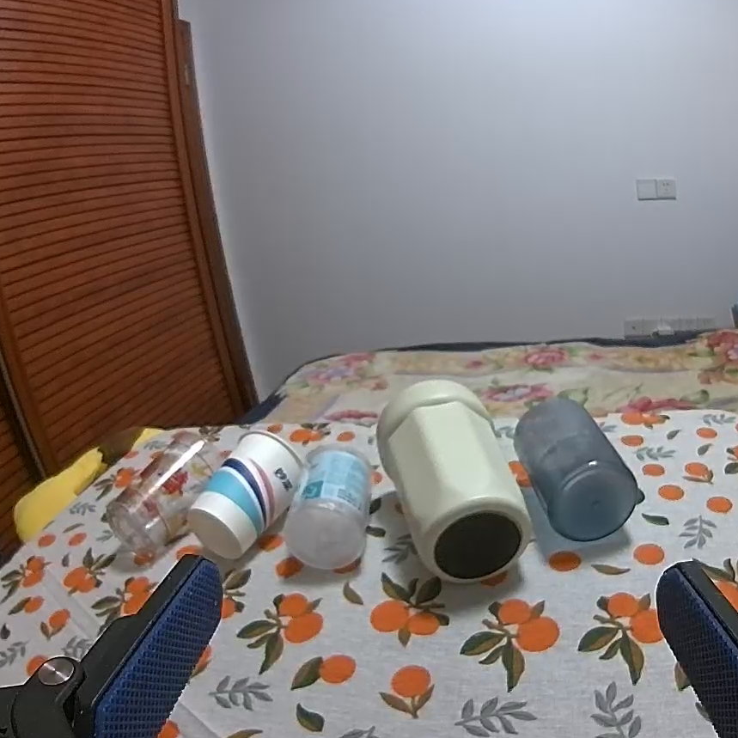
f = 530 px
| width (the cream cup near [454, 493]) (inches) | 3 |
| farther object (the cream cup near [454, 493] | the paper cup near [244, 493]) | paper cup |
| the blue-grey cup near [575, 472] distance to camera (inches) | 13 |
